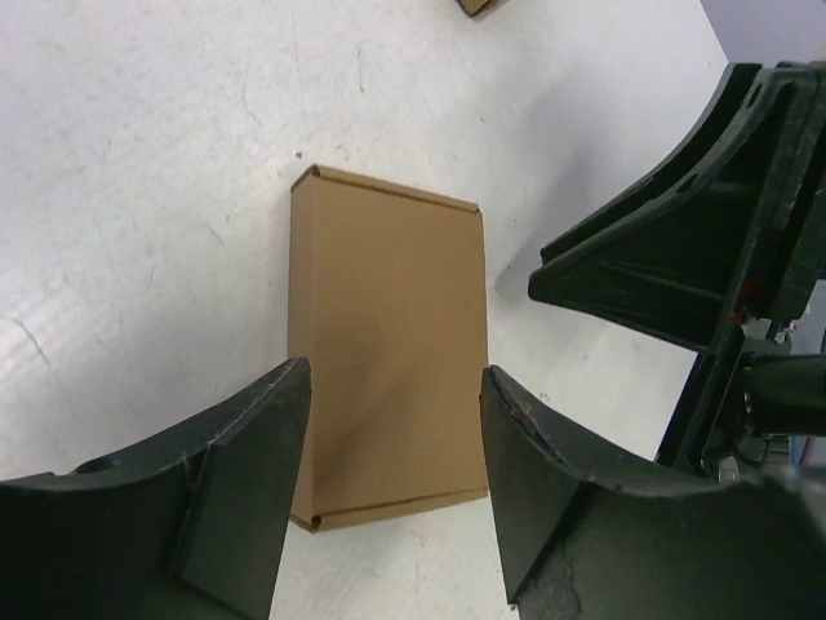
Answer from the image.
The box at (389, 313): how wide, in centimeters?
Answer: 8.5 centimeters
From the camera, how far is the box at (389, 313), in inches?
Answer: 7.8 inches
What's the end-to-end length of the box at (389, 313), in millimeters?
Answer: 129 millimeters
